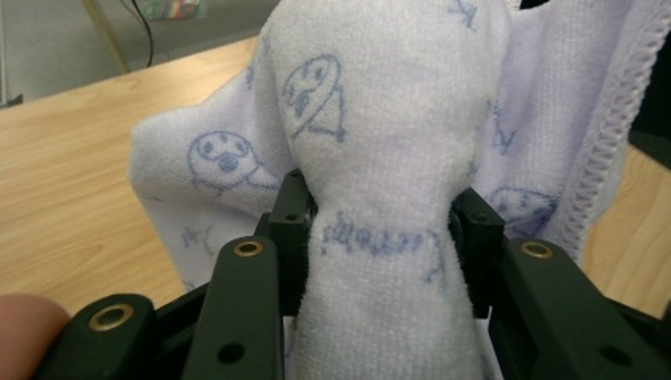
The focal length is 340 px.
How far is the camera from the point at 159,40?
5.064 feet

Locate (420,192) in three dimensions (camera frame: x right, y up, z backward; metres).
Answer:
(0.019, -0.001, -0.076)

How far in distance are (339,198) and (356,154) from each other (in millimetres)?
11

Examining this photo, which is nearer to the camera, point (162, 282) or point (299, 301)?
point (299, 301)

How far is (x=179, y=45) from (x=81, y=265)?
1572mm

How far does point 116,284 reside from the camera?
0.21m

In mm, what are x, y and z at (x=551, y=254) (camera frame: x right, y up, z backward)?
(46, -14, -71)

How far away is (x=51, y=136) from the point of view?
284 mm

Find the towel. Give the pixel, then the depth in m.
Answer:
(380,95), 0.080 m

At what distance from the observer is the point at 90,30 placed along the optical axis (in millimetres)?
1600

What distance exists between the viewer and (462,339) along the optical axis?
0.07 metres

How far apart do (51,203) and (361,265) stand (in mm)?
270

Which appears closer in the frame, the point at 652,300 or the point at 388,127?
the point at 388,127

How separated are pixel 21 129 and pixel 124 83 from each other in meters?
0.09

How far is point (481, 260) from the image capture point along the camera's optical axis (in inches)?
3.14

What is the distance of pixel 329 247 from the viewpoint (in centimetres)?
7.8

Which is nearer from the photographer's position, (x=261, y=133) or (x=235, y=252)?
(x=235, y=252)

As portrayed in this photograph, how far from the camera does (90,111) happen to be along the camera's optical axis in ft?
1.00
